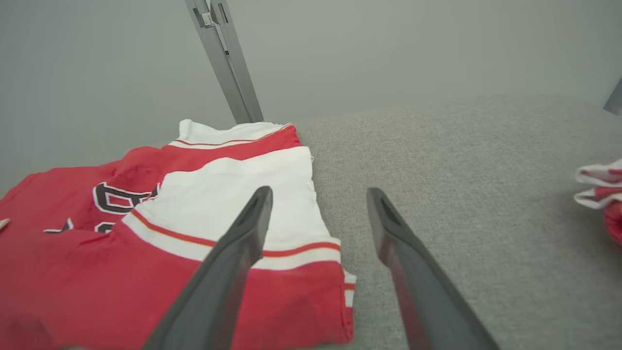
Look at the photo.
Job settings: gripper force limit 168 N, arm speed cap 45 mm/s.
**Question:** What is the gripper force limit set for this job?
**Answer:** The gripper force limit is 168 N.

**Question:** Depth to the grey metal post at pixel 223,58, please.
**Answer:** approximately 52.7 cm

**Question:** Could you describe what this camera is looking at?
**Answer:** A red and white garment, looking like a sports jersey, lies spread on a grey surface, with two gripper fingers reaching in from the bottom of the view. Part of another red and white item shows at the right edge. Behind the surface are a plain pale backdrop and a grey metal post.

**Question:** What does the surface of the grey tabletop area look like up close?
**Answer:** It has a fine, speckled grey texture, a bit like felt or carpet.

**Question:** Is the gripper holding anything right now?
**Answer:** No, its two fingers are apart with nothing held between them.

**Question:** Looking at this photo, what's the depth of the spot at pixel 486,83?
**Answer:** approximately 53.8 cm

